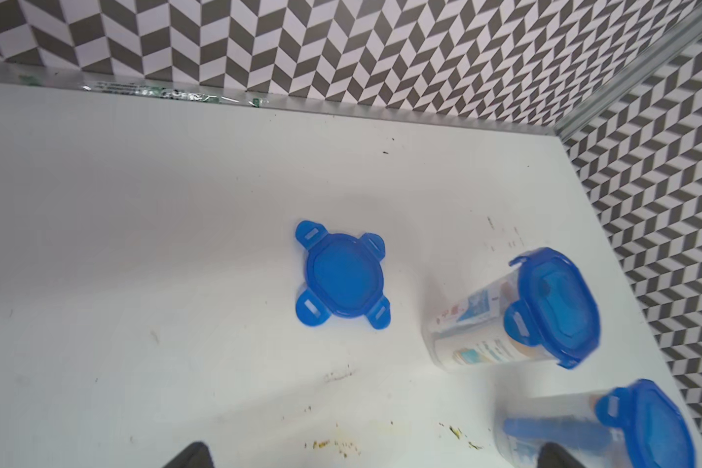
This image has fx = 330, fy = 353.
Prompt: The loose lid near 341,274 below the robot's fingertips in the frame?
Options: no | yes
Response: no

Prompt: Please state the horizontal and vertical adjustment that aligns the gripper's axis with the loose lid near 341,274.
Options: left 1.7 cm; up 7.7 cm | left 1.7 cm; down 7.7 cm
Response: left 1.7 cm; down 7.7 cm

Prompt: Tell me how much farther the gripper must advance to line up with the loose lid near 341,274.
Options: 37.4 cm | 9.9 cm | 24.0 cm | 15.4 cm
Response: 24.0 cm

